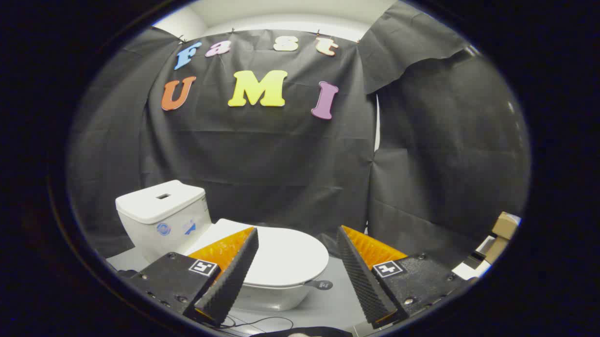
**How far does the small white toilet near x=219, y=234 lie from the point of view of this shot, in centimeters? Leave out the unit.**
48.8

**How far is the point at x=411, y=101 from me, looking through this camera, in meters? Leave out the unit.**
0.585

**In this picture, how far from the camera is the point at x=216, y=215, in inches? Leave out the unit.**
43.4

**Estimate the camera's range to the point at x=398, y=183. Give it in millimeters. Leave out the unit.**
752

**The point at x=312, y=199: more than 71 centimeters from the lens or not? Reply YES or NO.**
YES

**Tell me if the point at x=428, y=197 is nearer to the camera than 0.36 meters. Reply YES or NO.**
NO

